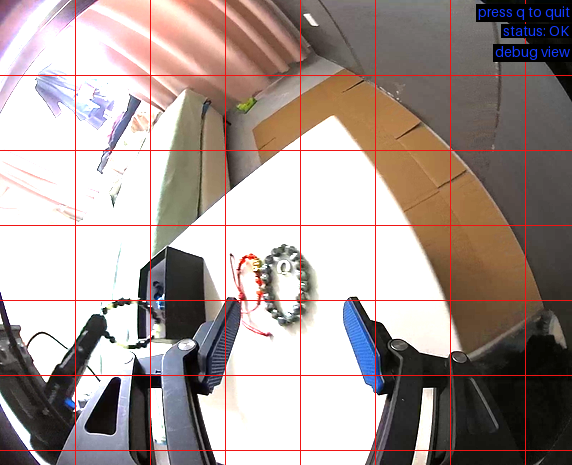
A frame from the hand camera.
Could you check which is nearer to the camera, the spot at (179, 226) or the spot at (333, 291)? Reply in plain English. Comparing the spot at (179, 226) and the spot at (333, 291), the smaller distance from the camera belongs to the spot at (333, 291).
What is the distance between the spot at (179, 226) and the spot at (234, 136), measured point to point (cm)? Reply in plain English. The 3D distance between the spot at (179, 226) and the spot at (234, 136) comes to 99.5 centimeters.
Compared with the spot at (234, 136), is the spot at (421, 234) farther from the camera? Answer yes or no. no
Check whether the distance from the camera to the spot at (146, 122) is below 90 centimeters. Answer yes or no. no
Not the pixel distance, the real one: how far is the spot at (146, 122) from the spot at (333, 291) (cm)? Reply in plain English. The straight-line distance between the spot at (146, 122) and the spot at (333, 291) is 184.3 centimeters.
